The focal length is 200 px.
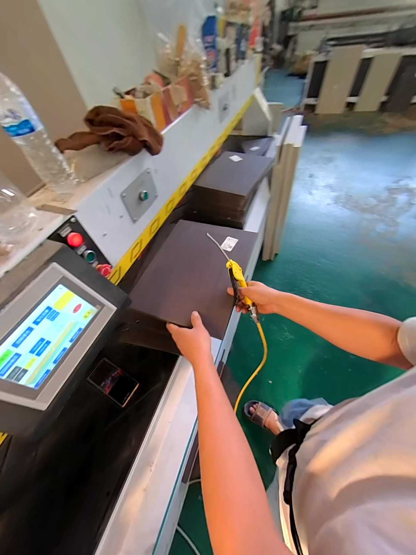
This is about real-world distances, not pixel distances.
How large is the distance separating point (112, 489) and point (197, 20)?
136.0cm

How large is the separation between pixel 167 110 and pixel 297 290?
163.3 cm

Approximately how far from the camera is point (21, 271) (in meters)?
0.34

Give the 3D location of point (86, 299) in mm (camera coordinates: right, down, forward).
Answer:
(-240, 43, 397)

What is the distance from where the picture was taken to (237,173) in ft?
3.63

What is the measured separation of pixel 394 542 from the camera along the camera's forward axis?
0.16 meters

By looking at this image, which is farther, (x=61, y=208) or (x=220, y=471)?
(x=61, y=208)

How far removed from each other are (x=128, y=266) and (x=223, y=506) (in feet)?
1.87

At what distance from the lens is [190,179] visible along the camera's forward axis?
87.2cm

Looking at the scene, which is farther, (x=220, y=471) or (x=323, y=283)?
(x=323, y=283)

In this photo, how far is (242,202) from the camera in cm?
86.4

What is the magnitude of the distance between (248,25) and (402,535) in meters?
1.76

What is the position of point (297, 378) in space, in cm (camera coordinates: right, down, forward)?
(60.2, 68.5, 136.0)

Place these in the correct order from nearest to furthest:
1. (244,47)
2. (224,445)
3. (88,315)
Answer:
1. (224,445)
2. (88,315)
3. (244,47)

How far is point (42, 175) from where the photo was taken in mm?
441

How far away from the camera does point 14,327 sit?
0.31 meters

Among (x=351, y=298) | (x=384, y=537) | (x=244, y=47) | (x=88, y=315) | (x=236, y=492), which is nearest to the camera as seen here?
(x=384, y=537)

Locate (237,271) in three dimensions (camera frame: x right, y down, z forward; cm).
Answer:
(7.9, -1.6, 54.1)

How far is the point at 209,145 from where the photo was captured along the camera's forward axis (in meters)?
1.10

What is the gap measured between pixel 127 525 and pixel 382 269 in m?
2.35

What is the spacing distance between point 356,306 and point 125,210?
1954mm

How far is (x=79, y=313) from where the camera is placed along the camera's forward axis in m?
0.39
